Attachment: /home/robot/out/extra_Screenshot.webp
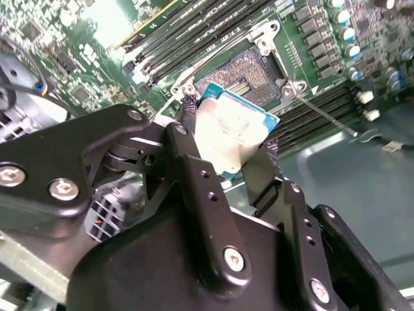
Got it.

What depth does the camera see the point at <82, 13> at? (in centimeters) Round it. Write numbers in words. nineteen centimetres
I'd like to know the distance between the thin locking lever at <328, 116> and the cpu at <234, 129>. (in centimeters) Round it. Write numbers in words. fourteen centimetres
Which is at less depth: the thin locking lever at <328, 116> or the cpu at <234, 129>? the cpu
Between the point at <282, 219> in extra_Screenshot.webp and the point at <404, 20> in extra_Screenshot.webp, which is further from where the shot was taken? the point at <404, 20> in extra_Screenshot.webp
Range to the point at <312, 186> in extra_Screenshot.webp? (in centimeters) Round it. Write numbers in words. twenty-two centimetres
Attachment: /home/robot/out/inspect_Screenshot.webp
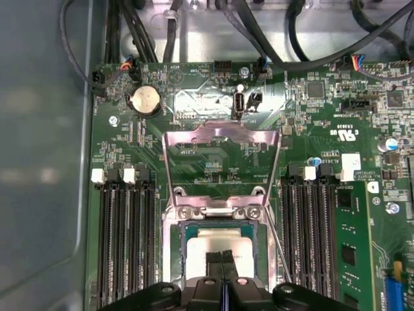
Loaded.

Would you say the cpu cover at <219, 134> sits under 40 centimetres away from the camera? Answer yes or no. yes
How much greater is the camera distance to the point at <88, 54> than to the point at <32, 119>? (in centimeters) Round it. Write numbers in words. six centimetres
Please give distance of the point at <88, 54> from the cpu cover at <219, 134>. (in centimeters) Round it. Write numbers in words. eleven centimetres
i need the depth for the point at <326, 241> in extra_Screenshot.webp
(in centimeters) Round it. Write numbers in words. ten centimetres
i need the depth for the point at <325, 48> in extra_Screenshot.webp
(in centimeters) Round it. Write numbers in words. twenty centimetres
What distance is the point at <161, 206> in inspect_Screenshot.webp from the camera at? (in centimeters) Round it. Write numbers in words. eighteen centimetres
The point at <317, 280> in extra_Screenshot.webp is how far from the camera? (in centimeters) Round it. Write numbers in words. seven centimetres
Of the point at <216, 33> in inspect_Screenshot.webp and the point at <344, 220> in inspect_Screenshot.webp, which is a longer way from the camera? the point at <216, 33> in inspect_Screenshot.webp
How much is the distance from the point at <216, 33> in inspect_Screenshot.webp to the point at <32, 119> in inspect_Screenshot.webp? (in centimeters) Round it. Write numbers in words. fifteen centimetres
